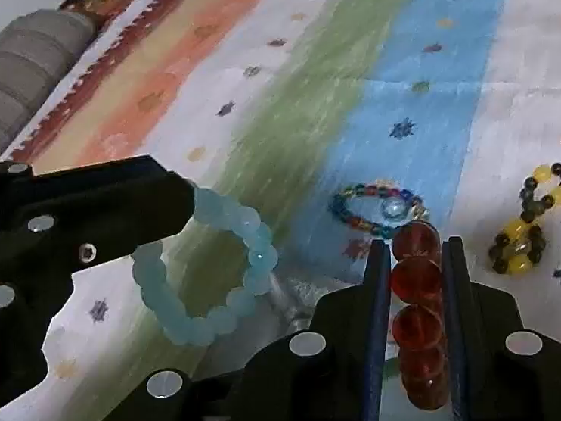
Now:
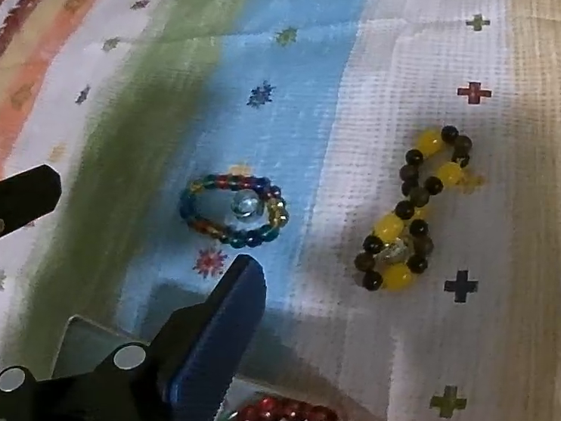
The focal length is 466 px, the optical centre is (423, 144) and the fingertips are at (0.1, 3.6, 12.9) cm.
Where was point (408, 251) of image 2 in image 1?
[528, 246]
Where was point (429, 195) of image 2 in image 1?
[544, 208]
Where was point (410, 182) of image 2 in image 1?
[527, 200]
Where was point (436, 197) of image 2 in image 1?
[549, 210]
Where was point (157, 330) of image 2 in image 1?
[314, 304]
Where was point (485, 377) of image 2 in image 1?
out of view
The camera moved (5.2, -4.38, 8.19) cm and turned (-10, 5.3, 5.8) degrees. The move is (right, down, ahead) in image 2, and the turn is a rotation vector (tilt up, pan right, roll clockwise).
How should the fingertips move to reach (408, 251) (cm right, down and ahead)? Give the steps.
Match in image 1: (528, 246)
Lens distortion: small
With the camera's turn undone = (528, 246) rotated by (10, -5.3, -5.8) degrees = (487, 154)
Disparity in y = 154 - 251 = -97 px
Pixels from centre = 154 - 144 = 10 px
Depth = (focal length × move down - pixels from centre × move ahead) / disparity = (466 × (-4.38) - 10 × 8.19) / (-97) = (-2041.08 - 81.9) / (-97) = -2122.98 / (-97) = 21.9 cm
Right of the camera = (x - centre x) × depth / focal length = (408 - 423) × 21.9 / 466 = -0.7 cm
Down from the camera = (y - centre y) × depth / focal length = (251 - 144) × 21.9 / 466 = 5.0 cm
From the fingertips = (right, down, depth) - fingertips = (-0.7, 5.0, 21.9) - (0.1, 3.6, 12.9) = (-0.8, 1.4, 9.0) cm
Between the fingers? no
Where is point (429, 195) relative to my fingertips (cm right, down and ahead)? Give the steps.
Match in image 1: (544, 208)
Lens distortion: small
With the camera's turn undone = (544, 208) rotated by (10, -5.3, -5.8) degrees = (500, 116)
Disparity in y = 116 - 195 = -79 px
Pixels from centre = 116 - 144 = -28 px
Depth = (focal length × move down - pixels from centre × move ahead) / disparity = (466 × (-4.38) - (-28) × 8.19) / (-79) = (-2041.08 - (-229.32)) / (-79) = -1811.76 / (-79) = 22.9 cm
Right of the camera = (x - centre x) × depth / focal length = (429 - 423) × 22.9 / 466 = 0.3 cm
Down from the camera = (y - centre y) × depth / focal length = (195 - 144) × 22.9 / 466 = 2.5 cm
From the fingertips = (right, down, depth) - fingertips = (0.3, 2.5, 22.9) - (0.1, 3.6, 12.9) = (0.2, -1.1, 10.0) cm
Between the fingers? no
